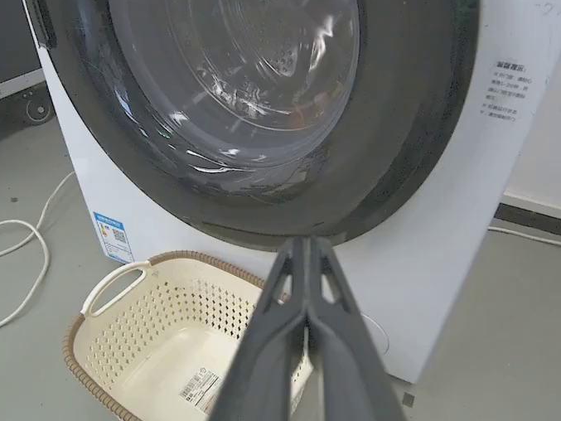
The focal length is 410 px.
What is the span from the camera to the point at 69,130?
632mm

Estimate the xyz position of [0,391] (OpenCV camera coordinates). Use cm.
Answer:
(-42.9, 27.7, 61.3)

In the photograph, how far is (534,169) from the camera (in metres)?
0.870

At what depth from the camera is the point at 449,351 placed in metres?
0.676

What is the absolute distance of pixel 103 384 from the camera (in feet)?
1.873

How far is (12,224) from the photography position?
937 mm

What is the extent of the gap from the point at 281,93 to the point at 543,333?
637 mm

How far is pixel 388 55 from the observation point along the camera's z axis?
335 millimetres

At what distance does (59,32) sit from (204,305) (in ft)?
1.427

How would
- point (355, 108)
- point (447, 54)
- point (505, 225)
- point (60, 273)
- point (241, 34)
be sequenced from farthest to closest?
point (505, 225), point (60, 273), point (241, 34), point (355, 108), point (447, 54)

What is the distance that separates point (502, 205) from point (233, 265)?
0.681m

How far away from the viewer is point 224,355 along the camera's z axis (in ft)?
2.157

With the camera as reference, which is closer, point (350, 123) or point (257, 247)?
point (350, 123)

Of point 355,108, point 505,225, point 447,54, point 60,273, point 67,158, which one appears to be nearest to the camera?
point 447,54

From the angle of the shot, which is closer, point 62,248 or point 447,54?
point 447,54

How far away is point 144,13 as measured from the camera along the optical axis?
49.1 cm

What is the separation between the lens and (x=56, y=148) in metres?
1.221

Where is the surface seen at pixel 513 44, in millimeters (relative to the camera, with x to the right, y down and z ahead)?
(182, -130, 312)

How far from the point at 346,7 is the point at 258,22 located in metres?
0.110

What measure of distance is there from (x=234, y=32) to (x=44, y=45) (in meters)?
0.241

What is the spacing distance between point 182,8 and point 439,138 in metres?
0.329

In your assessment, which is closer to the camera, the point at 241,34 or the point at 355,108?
the point at 355,108

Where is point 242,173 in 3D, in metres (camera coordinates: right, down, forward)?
(-0.046, -0.044, 0.493)
